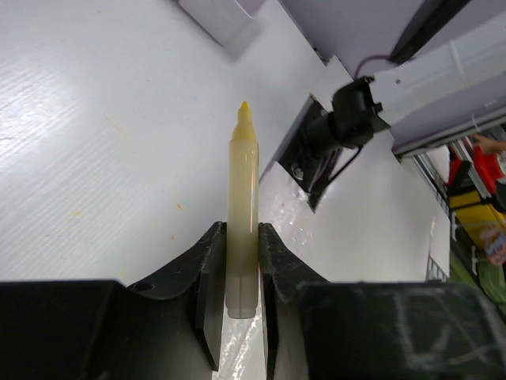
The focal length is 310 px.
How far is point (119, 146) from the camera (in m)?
0.329
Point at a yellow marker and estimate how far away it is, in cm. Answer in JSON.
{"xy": [241, 286], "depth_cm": 11.8}
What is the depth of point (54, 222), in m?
0.270
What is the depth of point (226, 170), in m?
0.418
